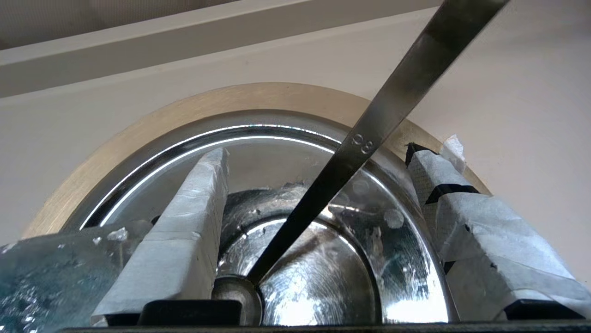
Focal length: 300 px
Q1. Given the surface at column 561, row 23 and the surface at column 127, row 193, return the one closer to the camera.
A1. the surface at column 127, row 193

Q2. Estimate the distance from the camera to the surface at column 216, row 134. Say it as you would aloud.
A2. nineteen centimetres

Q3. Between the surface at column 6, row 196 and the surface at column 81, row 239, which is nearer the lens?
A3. the surface at column 81, row 239

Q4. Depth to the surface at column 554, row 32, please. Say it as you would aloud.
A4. twenty centimetres

